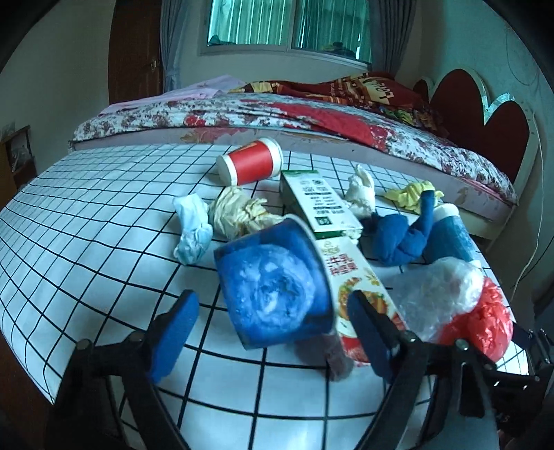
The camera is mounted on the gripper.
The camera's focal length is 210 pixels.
Prompt: Compute the depth difference, pixel (161, 84) minus the blue cup at (273, 290).
Response: 132.7 centimetres

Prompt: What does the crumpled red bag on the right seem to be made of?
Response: It seems to be made of thin plastic.

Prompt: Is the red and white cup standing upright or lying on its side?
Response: The red and white cup is lying on its side.

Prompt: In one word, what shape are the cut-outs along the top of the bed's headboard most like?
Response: Heart

Prompt: Estimate the distance between the camera and pixel (289, 385).
Response: 11.4 centimetres

Prompt: pixel (201, 156) vs pixel (234, 153), which is further away
Response: Pixel (201, 156)

